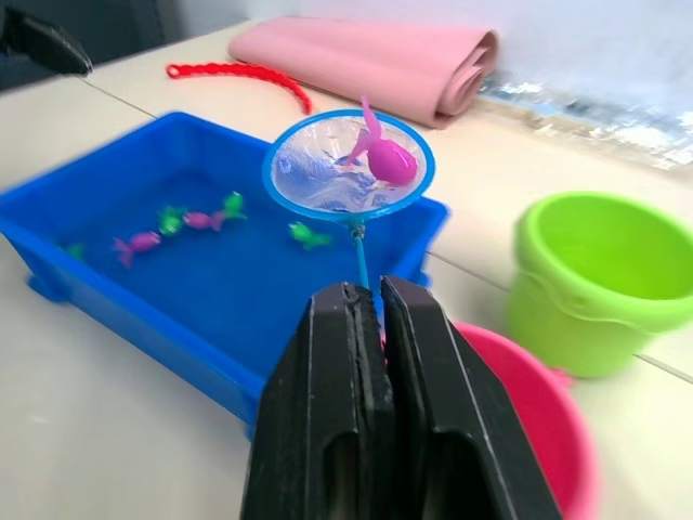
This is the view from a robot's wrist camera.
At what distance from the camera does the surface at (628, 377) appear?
About 28.4 cm.

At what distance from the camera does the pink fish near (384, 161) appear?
About 18.9 cm.

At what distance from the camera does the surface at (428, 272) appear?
About 35.6 cm.

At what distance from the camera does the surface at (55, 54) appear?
About 29.2 cm.

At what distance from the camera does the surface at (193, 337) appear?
About 23.3 cm.

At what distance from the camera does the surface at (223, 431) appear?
About 25.7 cm.

